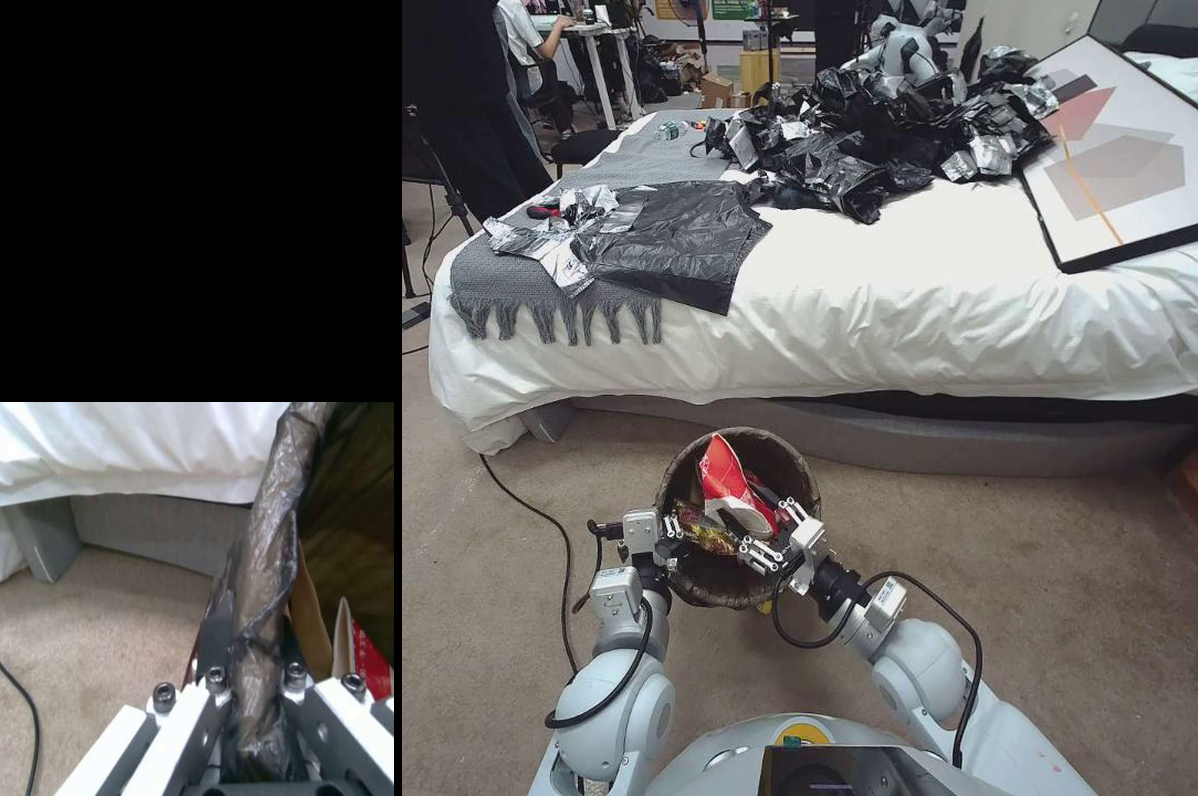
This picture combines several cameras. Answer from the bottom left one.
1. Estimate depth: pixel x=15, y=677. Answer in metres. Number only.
0.520
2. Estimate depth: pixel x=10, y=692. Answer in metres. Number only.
0.502
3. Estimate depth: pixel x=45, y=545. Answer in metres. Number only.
0.631
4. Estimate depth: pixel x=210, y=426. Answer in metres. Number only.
0.364
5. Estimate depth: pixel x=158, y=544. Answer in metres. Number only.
0.653
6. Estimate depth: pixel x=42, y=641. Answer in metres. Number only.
0.568
